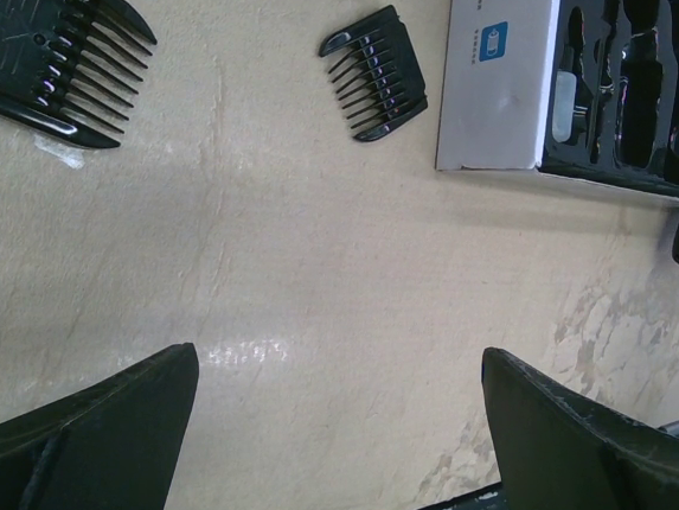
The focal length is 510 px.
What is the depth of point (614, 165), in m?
0.274
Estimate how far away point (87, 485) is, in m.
0.087
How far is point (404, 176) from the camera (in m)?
0.256
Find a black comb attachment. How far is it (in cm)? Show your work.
Pixel: (376, 74)
Edge pixels: (355, 24), (398, 126)
Size in pixels = sqrt((398 - 355)**2 + (126 - 24)**2) = 111 px
True size ~ 4.8 cm
Distance from the camera = focal length * true size / size in pixels = 510 * 4.8 / 111 = 22.1 cm
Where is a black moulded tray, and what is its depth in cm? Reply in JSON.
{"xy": [658, 43], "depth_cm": 28.9}
